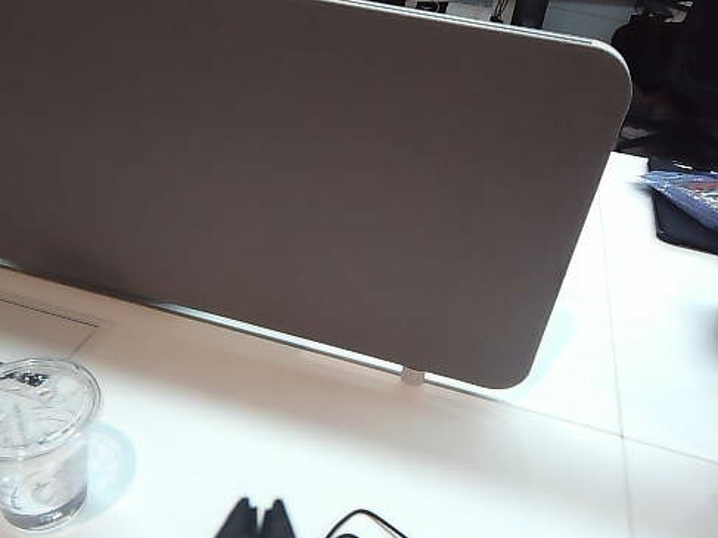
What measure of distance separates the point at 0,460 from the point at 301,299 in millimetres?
295

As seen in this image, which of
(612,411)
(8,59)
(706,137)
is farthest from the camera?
(706,137)

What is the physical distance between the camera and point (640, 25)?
2921mm

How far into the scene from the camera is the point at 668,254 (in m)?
0.942

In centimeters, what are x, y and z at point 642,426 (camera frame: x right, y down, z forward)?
(27.0, 15.1, 66.0)

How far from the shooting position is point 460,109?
19.44 inches

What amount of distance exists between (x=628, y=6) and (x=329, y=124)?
3188 millimetres

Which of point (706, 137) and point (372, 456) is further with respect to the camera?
point (706, 137)

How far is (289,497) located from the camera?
540 millimetres

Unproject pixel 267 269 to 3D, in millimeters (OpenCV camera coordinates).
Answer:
(-86, 0, 627)

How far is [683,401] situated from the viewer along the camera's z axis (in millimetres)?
696

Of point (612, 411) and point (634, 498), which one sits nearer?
point (634, 498)

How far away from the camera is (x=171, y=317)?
705mm

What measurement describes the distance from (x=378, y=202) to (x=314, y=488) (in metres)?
0.241

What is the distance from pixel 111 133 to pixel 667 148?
276.8 cm

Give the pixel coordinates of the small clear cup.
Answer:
(27, 439)

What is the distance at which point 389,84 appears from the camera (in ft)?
1.628

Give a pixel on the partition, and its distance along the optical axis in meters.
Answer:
[230, 152], 0.564 meters

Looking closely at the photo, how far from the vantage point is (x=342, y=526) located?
20.66 inches
